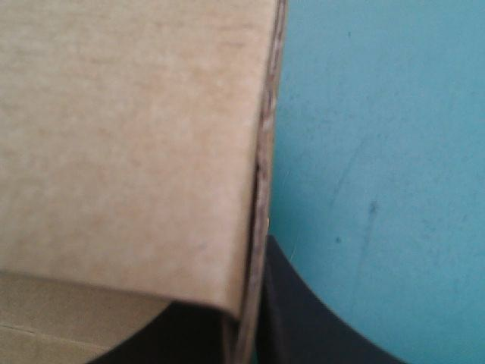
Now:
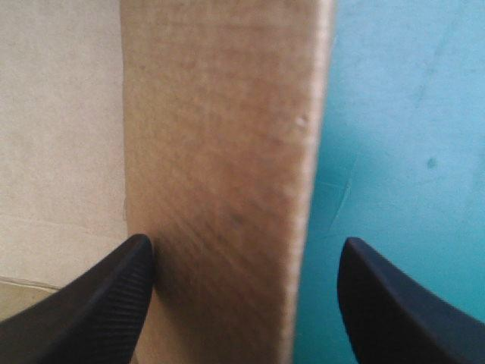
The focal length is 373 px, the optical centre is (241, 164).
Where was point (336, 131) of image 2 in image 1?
[288, 220]
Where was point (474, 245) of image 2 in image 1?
[363, 293]
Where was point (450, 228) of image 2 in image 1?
[350, 281]
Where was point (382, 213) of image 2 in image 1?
[312, 269]
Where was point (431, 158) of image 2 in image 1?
[338, 240]
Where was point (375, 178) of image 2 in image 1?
[309, 248]
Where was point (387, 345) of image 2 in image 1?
on the gripper
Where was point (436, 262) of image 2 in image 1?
[342, 302]
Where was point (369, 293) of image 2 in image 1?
on the gripper
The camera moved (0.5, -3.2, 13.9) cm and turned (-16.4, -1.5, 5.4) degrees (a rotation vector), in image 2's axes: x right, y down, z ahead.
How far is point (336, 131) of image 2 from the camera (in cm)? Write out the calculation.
Same point in image 1: (288, 220)
Lens distortion: small
Corrected for the turn = (288, 220) rotated by (16.4, 1.5, -5.4) degrees = (298, 107)
Parallax in x = 298 − 336 = -38 px
Pixels from centre = 298 − 241 = 57 px
Depth = (focal length × move right − pixels from centre × move ahead) ÷ parallax = (373 × 0.5 − 57 × 13.9) ÷ (-38) = (186.5 − 792.3) ÷ (-38) = -605.8 ÷ (-38) = 15.9 cm
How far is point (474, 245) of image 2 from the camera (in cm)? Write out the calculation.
Same point in image 1: (363, 293)
Lens distortion: small
Corrected for the turn = (363, 293) rotated by (16.4, 1.5, -5.4) degrees = (374, 170)
Parallax in x = 374 − 474 = -100 px
Pixels from centre = 374 − 241 = 133 px
Depth = (focal length × move right − pixels from centre × move ahead) ÷ parallax = (373 × 0.5 − 133 × 13.9) ÷ (-100) = (186.5 − 1848.7) ÷ (-100) = -1662.2 ÷ (-100) = 16.6 cm
